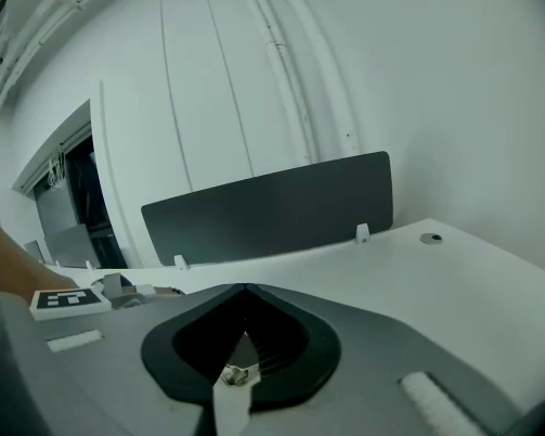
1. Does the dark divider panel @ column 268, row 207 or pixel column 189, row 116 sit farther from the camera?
Pixel column 189, row 116.
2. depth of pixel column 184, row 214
47.2 cm.
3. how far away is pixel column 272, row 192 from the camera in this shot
45.6 cm.
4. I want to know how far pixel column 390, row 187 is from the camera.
43.9 cm.
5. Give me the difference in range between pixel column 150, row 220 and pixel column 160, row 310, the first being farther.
41.4 cm.
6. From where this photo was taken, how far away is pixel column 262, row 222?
48.5 cm.
